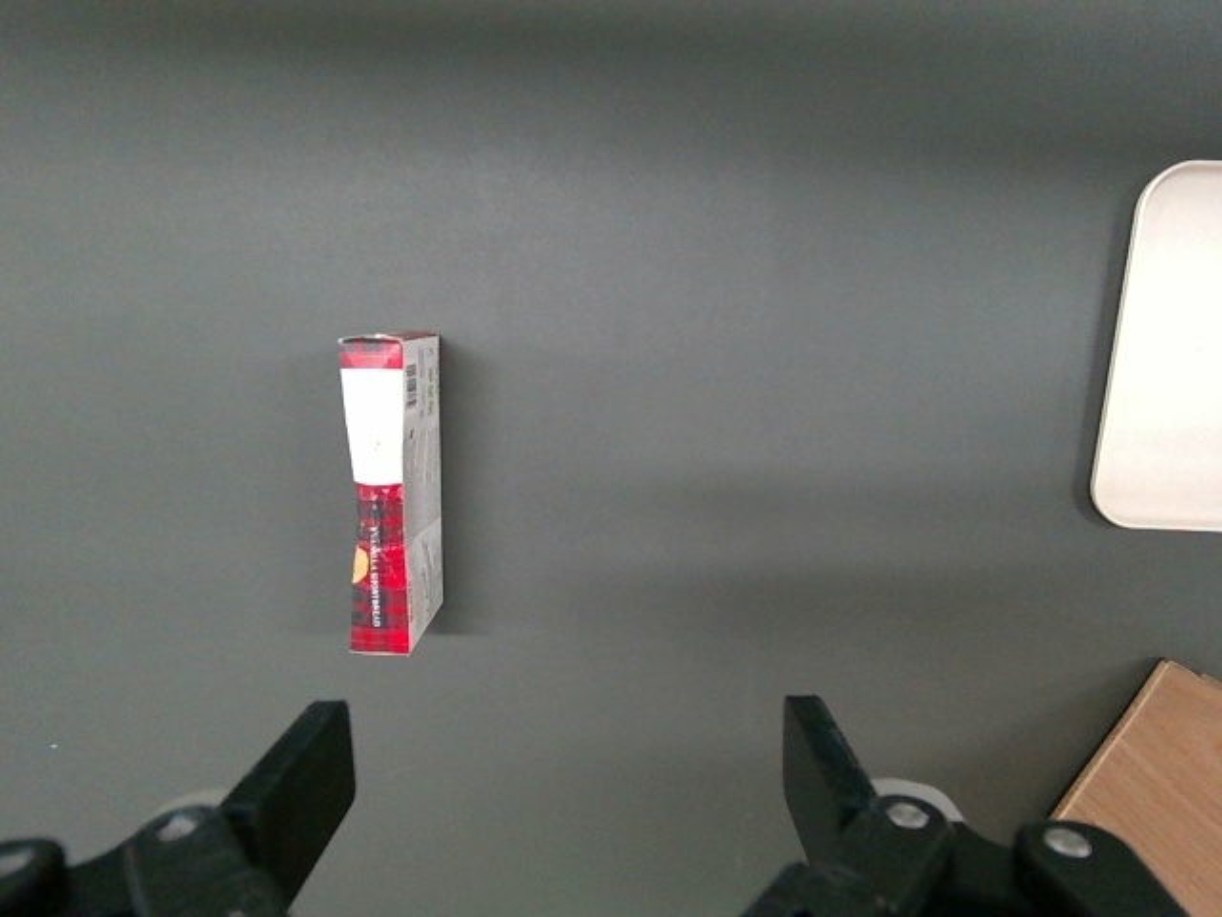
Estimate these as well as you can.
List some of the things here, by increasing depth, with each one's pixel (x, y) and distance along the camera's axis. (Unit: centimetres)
- red white box: [390, 383], 43.8 cm
- brown wooden block: [1154, 782], 54.0 cm
- white tray: [1158, 465], 55.0 cm

